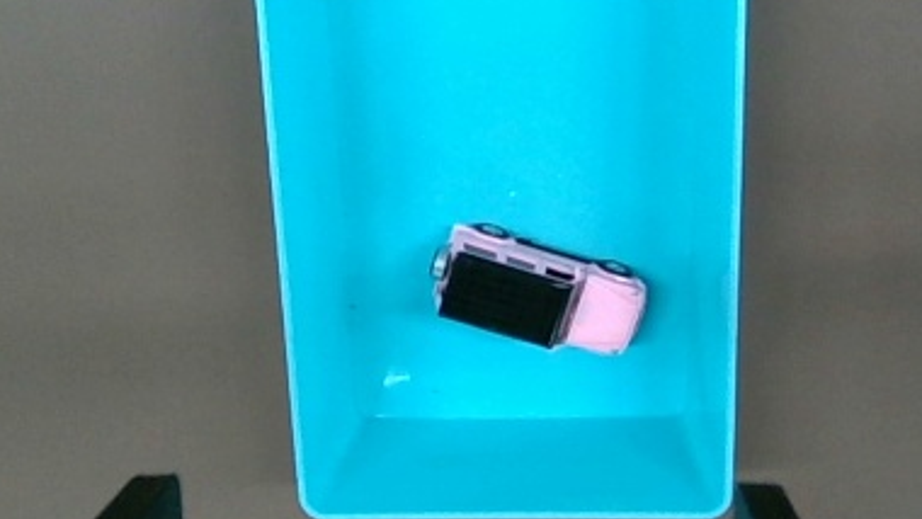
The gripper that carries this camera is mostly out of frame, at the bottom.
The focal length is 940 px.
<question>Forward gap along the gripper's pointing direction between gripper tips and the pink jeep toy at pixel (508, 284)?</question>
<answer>14.7 inches</answer>
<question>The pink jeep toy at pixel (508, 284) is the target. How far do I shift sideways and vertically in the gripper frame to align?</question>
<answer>0.1 inches right; 2.1 inches down</answer>
